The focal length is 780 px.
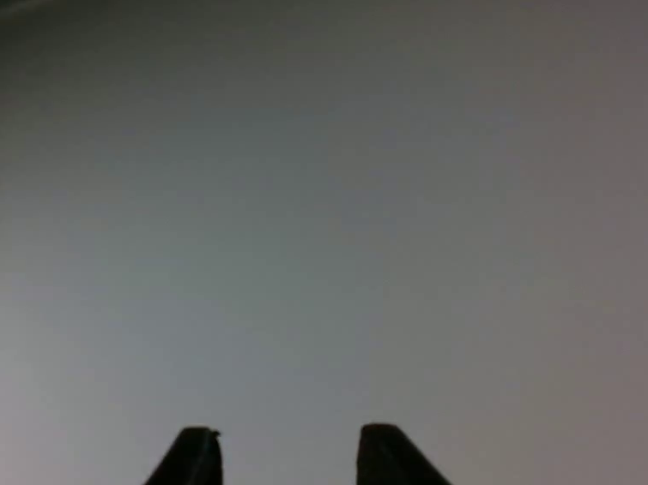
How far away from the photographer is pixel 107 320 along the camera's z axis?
39.7cm

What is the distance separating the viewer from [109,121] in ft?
1.572

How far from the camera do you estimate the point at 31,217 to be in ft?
1.442

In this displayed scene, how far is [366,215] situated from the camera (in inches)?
16.67

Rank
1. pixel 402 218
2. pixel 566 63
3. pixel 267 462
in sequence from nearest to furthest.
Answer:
pixel 267 462
pixel 402 218
pixel 566 63

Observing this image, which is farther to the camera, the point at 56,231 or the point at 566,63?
the point at 566,63

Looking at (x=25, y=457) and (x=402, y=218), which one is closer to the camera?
(x=25, y=457)

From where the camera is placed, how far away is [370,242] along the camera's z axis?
0.414m

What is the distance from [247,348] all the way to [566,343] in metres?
0.154

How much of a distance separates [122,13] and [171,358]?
275 mm

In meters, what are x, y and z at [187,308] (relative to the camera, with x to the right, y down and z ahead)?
(-0.071, 0.034, 0.399)

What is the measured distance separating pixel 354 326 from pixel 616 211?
0.150 metres

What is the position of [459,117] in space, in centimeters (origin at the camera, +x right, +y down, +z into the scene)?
(7.7, -7.1, 45.7)

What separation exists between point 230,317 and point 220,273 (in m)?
0.027

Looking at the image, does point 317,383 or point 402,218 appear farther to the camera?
point 402,218

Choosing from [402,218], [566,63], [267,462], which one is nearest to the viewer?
[267,462]

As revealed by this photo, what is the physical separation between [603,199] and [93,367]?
0.277 metres

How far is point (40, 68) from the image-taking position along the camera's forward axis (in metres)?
0.514

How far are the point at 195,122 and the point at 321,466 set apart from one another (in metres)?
0.226

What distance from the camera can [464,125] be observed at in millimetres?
453

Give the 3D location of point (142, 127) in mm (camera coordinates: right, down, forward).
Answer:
(-111, -71, 474)

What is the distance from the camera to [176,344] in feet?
1.271

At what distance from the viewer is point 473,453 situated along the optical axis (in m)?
0.356
